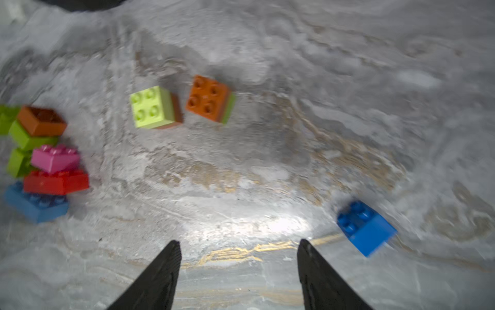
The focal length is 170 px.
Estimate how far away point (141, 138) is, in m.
0.217
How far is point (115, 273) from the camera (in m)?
0.234
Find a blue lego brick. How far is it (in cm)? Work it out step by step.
Pixel: (368, 230)
Opposite edges: (350, 241), (378, 213)
Size in pixels = √((378 - 350)² + (241 - 213)²) = 40 px
Physical size ≈ 3.1 cm
Distance from the camera = focal length · physical size / size in pixels = 170 · 3.1 / 40 = 13.2 cm
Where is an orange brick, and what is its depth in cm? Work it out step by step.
Pixel: (42, 122)
Opposite edges: (40, 136), (43, 108)
Size in pixels = √((43 - 40)² + (136 - 108)²) = 28 px
Physical size ≈ 3.7 cm
Distance from the camera = focal length · physical size / size in pixels = 170 · 3.7 / 28 = 22.5 cm
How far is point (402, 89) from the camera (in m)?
0.159
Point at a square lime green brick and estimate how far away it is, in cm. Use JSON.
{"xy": [152, 105], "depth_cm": 16.8}
